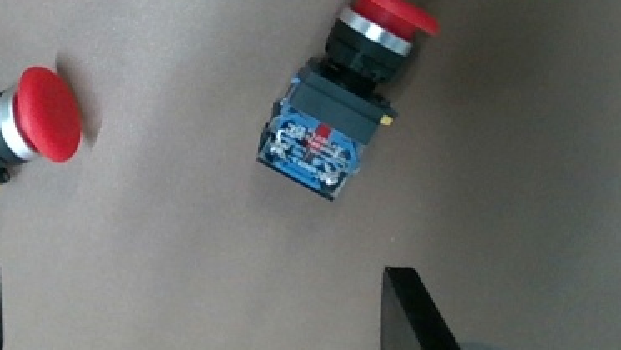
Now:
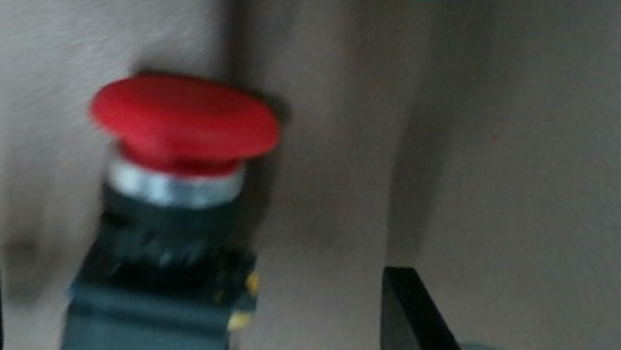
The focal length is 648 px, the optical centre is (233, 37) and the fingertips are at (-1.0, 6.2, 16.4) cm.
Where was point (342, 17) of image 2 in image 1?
out of view
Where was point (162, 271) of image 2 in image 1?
[359, 78]
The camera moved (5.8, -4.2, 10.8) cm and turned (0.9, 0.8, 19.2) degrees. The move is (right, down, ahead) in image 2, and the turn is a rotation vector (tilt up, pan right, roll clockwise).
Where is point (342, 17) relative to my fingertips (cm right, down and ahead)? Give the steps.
Match in image 1: out of view, so can't triangulate
Depth by eye ≈ 15.0 cm
Right of the camera = (x - centre x) · depth / focal length = (342 - 233) · 15.0 / 648 = 2.5 cm
Down from the camera = (y - centre y) · depth / focal length = (17 - 37) · 15.0 / 648 = -0.5 cm
Offset = (right, down, depth) - fingertips = (2.5, -0.5, 15.0) - (-1.0, 6.2, 16.4) = (3.5, -6.7, -1.4) cm
If I closed now, would that point be between the fingertips? no
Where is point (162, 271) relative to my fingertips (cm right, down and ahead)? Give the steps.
Match in image 1: (359, 78)
Lens distortion: small
Without the rotation = (359, 78) rotated by (-0.9, -0.8, -19.2) degrees = (358, 46)
Disparity in y = 46 - 271 = -225 px
Pixels from centre = 46 - 37 = 9 px
Depth = (focal length · move down - pixels from centre · move ahead) / disparity = (648 · (-4.2) - 9 · 10.8) / (-225) = (-2721.6 - 97.2) / (-225) = -2818.8 / (-225) = 12.5 cm
Right of the camera = (x - centre x) · depth / focal length = (162 - 233) · 12.5 / 648 = -1.4 cm
Down from the camera = (y - centre y) · depth / focal length = (271 - 37) · 12.5 / 648 = 4.5 cm
Offset = (right, down, depth) - fingertips = (-1.4, 4.5, 12.5) - (-1.0, 6.2, 16.4) = (-0.4, -1.7, -3.9) cm
If I closed now, would that point be between the fingertips? no
